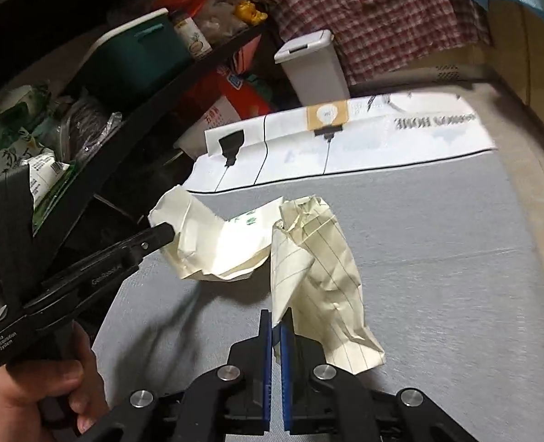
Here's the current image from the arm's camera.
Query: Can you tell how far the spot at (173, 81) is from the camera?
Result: 49 centimetres
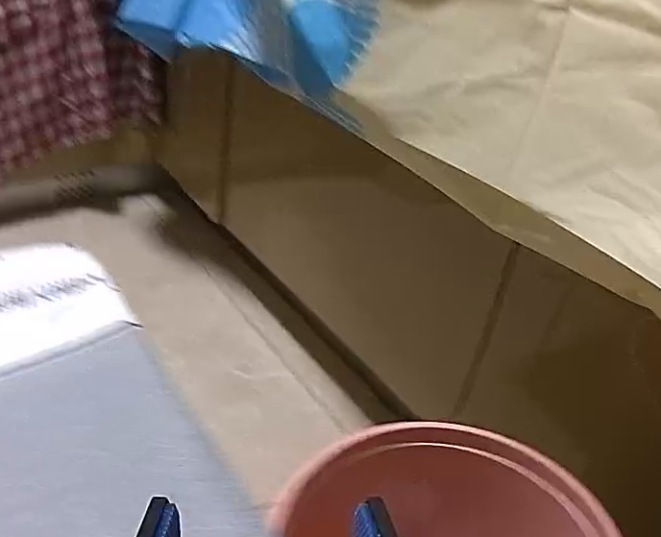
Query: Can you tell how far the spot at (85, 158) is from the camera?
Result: 125 centimetres
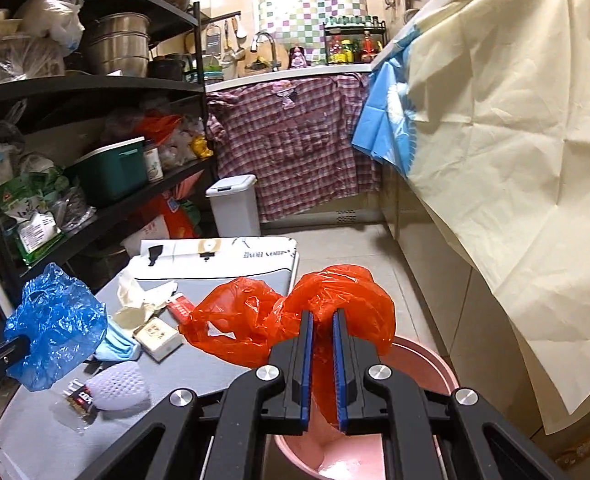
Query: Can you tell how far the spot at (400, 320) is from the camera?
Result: 80 centimetres
